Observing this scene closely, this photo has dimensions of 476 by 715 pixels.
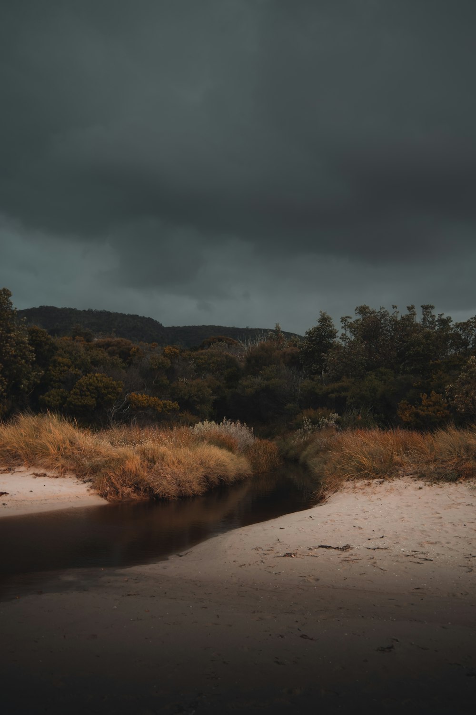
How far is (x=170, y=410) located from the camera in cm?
2516

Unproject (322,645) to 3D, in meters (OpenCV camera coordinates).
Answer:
(0.74, 2.54, 4.13)

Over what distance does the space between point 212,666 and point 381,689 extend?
4.31 feet

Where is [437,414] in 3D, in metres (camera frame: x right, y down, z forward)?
(8.44, 2.40, 19.73)

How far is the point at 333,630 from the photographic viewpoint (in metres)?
4.43

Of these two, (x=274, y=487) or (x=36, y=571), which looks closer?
(x=36, y=571)

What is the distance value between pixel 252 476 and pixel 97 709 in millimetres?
15516

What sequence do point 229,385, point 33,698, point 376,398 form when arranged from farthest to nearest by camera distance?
point 229,385 > point 376,398 > point 33,698

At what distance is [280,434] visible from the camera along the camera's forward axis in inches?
1137

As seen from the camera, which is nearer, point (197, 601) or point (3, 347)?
point (197, 601)

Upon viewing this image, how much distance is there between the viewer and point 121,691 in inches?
135

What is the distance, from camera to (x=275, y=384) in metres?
33.0

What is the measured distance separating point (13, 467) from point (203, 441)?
7010mm

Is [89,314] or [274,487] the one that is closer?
[274,487]

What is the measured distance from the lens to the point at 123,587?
5.86m

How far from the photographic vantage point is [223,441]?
1939 cm

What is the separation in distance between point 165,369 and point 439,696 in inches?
1067

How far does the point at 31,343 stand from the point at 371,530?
2038 centimetres

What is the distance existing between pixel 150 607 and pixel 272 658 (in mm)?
1720

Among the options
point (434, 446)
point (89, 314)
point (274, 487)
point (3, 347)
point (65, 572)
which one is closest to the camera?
point (65, 572)

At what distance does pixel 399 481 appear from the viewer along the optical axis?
450 inches

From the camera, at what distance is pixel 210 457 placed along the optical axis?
15.7 m

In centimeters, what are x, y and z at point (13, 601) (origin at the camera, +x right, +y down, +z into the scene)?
(-256, 278, 533)
